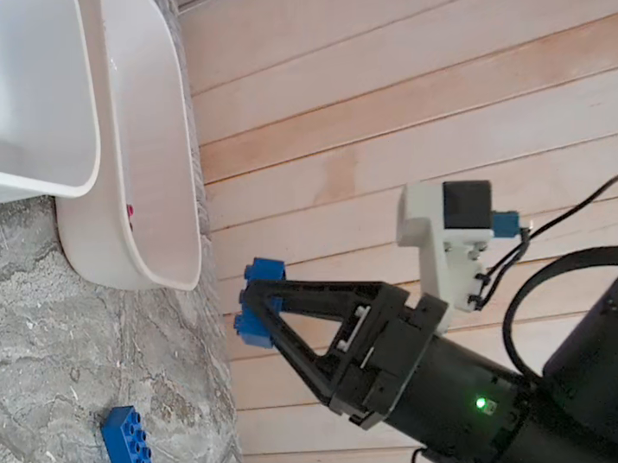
1. Who's farther from the camera here, point <28, 346> or point <245, 437>?
point <245, 437>
2. If you measured from the camera, would point <26, 341> or point <598, 83> be closer?
point <26, 341>
3. depth of point <322, 47>
I need it in inches. Number only.
35.5
4. What's the length of the vector from point <322, 47> to point <245, 437> (inches)? Number only.
20.8
5. I want to know how far point <231, 279> is from the camera. I need it in inches. Number only.
35.2
6. What's the depth of point <509, 70> in this frame (inches)? Number only.
34.4
7. Between point <509, 70> and point <231, 279>, what's the distance (inches)? Number only.
16.1
